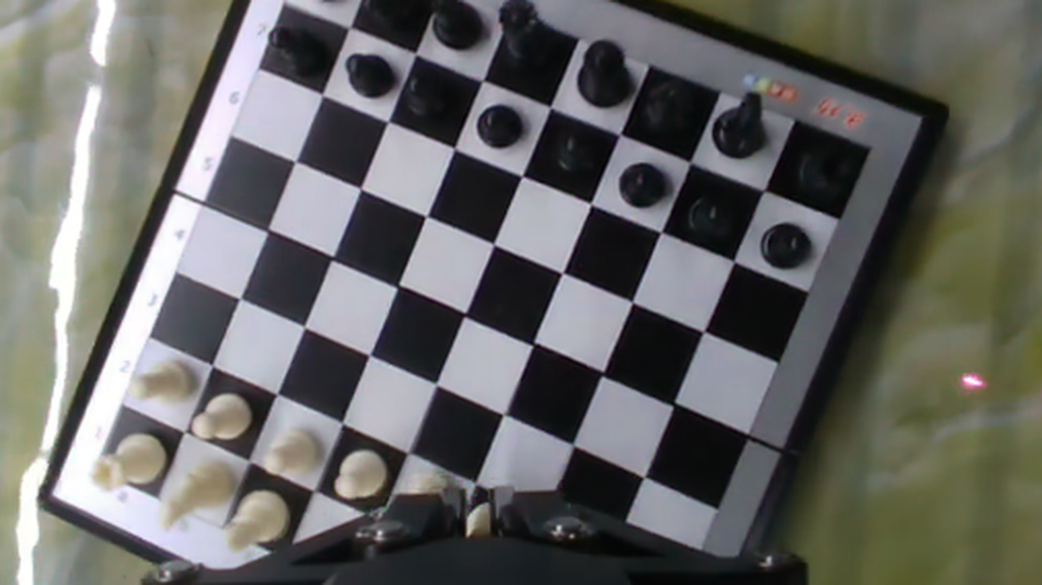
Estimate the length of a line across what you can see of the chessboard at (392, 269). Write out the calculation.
Physical size: about 20.8 cm
Opposite edges: (166, 178), (806, 437)
Size in the image = sqrt((806 - 166)^2 + (437 - 178)^2) = 690 px
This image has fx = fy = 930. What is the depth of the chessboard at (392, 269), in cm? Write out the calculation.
Distance = focal length * physical size / size in the image = 930 * 20.8 / 690 = 28.0 cm
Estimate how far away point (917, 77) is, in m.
0.279
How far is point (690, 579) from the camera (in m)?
0.118
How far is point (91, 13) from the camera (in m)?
0.311
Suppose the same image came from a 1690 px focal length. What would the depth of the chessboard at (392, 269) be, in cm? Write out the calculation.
Distance = focal length * physical size / size in the image = 1690 * 20.8 / 690 = 50.9 cm
